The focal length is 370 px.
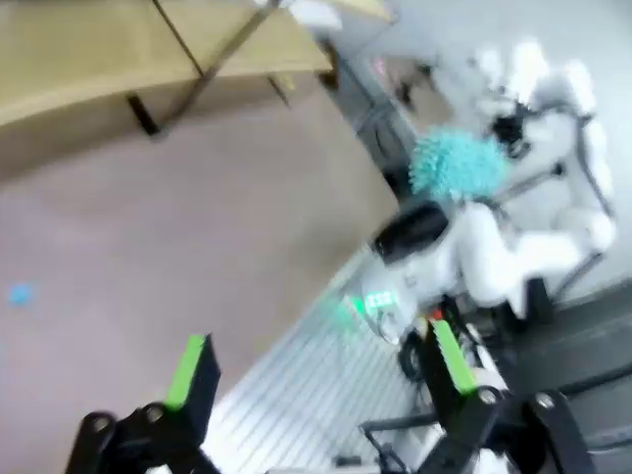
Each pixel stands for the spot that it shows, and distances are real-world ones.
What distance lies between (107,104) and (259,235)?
0.352 meters

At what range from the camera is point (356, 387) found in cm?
85.9

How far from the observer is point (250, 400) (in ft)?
2.141

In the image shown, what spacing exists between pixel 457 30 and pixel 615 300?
262.5 cm

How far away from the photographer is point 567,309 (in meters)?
2.797

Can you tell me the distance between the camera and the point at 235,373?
1.652 ft

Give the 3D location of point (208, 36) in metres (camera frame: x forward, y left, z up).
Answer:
(0.519, 0.173, 0.324)

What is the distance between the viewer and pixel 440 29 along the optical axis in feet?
8.554

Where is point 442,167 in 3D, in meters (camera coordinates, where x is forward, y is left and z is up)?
(0.513, -0.185, 0.103)

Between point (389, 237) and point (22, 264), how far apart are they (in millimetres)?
2197

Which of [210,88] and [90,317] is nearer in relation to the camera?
[90,317]

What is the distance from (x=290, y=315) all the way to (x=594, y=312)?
3098 millimetres

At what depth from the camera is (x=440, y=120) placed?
2.324 m

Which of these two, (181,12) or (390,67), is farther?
(390,67)

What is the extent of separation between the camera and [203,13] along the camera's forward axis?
1.748 feet

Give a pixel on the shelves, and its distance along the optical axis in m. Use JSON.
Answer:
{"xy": [85, 53], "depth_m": 0.340}

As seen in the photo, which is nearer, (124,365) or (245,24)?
(124,365)

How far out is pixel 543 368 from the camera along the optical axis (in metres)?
2.464
